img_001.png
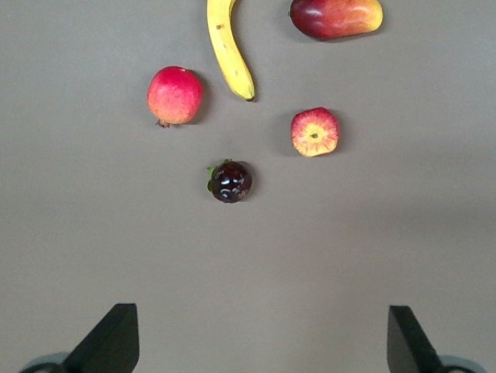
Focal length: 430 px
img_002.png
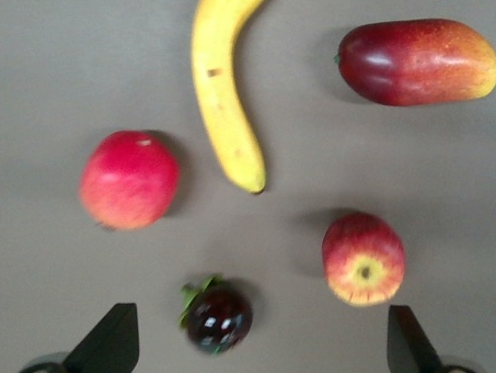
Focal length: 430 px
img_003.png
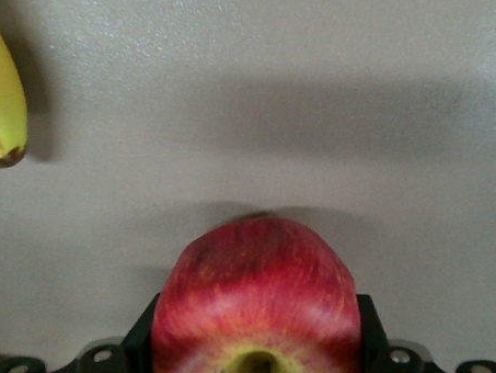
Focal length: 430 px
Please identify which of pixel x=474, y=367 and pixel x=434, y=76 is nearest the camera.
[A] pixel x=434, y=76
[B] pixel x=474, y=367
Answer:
B
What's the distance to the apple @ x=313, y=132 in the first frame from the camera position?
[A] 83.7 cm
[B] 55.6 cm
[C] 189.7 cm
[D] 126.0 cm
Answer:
B
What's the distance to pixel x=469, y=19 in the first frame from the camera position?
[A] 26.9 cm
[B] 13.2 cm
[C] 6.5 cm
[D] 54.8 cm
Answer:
D
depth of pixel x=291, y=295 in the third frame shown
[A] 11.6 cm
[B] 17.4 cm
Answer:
A
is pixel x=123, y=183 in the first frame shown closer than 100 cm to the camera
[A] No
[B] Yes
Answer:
B
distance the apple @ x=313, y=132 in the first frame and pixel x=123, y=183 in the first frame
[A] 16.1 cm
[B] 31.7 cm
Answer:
B
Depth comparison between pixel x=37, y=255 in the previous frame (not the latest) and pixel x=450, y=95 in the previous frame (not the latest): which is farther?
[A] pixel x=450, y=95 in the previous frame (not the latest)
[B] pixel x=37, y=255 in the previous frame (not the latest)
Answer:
B
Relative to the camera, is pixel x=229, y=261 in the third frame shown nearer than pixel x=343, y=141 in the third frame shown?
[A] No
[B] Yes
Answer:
B
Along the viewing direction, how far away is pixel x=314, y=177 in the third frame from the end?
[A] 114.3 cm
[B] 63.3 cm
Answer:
B
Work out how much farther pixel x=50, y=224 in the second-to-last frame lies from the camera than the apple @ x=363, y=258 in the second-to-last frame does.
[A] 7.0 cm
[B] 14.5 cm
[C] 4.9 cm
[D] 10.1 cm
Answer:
D
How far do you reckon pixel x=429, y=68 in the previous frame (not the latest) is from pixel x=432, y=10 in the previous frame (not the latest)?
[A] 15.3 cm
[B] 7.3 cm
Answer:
B
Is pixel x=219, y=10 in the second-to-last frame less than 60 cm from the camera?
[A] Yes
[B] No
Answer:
A
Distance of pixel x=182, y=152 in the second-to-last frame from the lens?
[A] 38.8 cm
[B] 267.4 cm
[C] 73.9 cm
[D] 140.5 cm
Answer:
A
